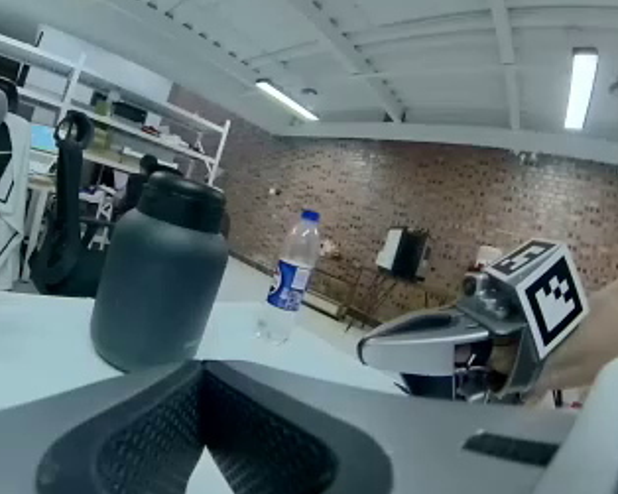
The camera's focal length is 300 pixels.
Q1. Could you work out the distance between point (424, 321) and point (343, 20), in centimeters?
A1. 330.1

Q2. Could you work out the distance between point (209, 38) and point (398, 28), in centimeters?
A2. 226.3

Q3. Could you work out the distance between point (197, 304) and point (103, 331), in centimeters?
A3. 10.5

